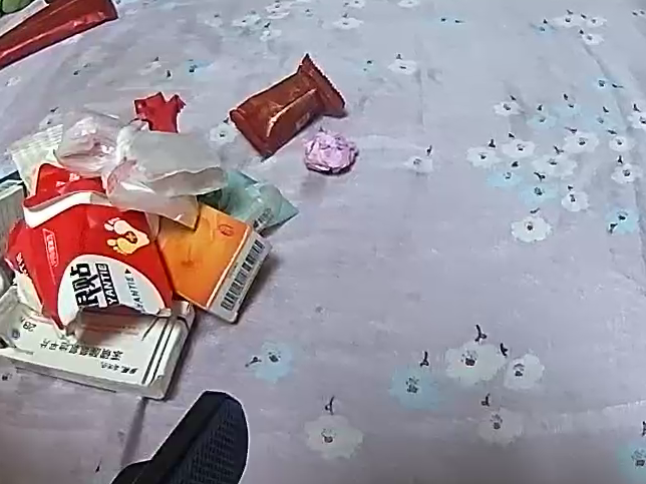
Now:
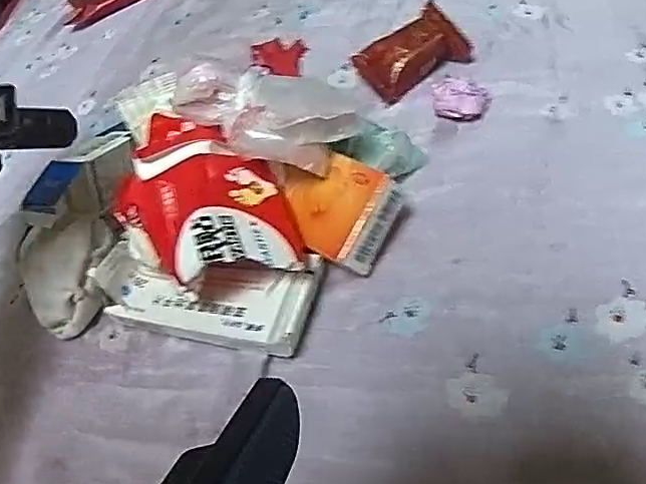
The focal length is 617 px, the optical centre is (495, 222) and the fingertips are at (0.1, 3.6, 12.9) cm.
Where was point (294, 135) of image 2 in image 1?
[165, 188]
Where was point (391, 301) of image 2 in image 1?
[257, 346]
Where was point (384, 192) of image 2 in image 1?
[248, 243]
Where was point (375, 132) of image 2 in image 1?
[246, 185]
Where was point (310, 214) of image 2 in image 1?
[181, 264]
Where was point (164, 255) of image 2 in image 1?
[45, 300]
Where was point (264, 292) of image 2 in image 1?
[139, 337]
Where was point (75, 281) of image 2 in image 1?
out of view
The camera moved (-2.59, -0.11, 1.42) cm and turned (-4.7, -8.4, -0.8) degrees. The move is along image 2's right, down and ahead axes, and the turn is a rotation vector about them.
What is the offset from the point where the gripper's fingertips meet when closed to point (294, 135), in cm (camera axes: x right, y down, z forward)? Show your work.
In image 1: (165, 188)
Lens distortion: too large to triangulate
Depth ≈ 26.0 cm
Right of the camera ≈ -8.8 cm
Down from the camera ≈ -3.8 cm
Offset = (right, down, depth) − fingertips = (-8.8, -3.8, 26.0) − (0.1, 3.6, 12.9) = (-8.9, -7.4, 13.1) cm
Between the fingers? no
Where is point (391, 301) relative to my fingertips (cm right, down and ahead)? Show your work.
In image 1: (257, 346)
Lens distortion: too large to triangulate
Depth ≈ 28.4 cm
Right of the camera = (x − centre x) × depth ÷ focal length = (391 − 495) × 28.4 ÷ 617 = -4.8 cm
Down from the camera = (y − centre y) × depth ÷ focal length = (301 − 222) × 28.4 ÷ 617 = 3.6 cm
Offset = (right, down, depth) − fingertips = (-4.8, 3.6, 28.4) − (0.1, 3.6, 12.9) = (-4.9, 0.0, 15.5) cm
Between the fingers? no
